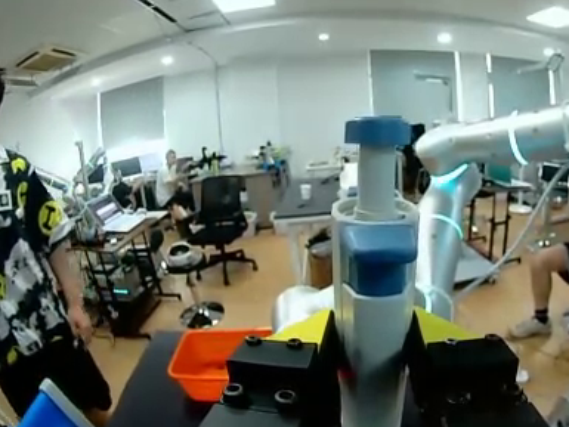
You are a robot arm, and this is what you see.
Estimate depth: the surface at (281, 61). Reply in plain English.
About 4.85 m.
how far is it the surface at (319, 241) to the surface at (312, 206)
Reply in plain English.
Just about 0.70 m.
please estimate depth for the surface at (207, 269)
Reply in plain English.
Approximately 3.07 m.
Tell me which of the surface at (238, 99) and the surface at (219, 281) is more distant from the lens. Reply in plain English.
That's the surface at (238, 99).
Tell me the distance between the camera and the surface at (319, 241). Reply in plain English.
Looks like 2.63 m.
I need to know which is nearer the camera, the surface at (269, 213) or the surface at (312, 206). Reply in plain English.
The surface at (312, 206) is closer.
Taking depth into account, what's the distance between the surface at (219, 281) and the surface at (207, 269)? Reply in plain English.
About 0.34 m, straight-line.
